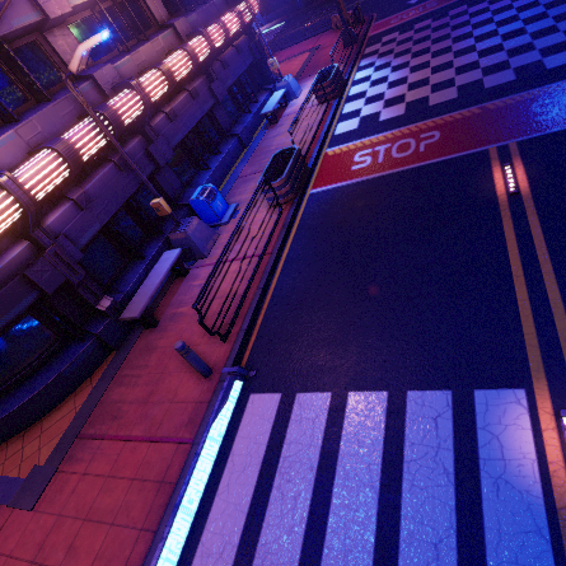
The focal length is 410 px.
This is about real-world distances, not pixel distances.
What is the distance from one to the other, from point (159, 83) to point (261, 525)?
12.1 m

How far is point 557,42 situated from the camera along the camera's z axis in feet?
39.8

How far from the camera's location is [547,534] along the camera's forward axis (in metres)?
4.77

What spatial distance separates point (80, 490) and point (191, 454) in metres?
2.44

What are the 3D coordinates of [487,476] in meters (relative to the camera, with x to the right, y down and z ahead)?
(2.71, 2.50, 5.43)

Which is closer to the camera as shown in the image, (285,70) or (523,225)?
(523,225)

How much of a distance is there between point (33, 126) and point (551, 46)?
619 inches

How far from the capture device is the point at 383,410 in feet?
22.2

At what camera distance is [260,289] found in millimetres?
10202

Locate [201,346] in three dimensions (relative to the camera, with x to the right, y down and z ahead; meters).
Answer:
(-1.81, 1.39, 9.76)

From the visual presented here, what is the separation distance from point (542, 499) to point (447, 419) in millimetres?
1475

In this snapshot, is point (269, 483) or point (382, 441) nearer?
point (382, 441)

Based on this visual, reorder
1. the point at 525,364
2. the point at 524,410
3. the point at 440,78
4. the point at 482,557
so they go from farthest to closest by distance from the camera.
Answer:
the point at 440,78, the point at 525,364, the point at 524,410, the point at 482,557

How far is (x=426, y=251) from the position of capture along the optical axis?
28.3ft

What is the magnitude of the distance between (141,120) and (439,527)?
40.9 ft

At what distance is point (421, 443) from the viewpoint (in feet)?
20.1

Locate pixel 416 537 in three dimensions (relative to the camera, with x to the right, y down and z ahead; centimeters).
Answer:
(173, 319, 542)

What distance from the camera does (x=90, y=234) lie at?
1113 cm

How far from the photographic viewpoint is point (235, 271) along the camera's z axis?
11.3 meters

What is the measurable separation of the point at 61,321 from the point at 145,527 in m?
5.38

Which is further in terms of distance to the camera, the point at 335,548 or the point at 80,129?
the point at 80,129

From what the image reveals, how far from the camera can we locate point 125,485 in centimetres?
809

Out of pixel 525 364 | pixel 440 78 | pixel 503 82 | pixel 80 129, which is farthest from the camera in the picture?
pixel 440 78
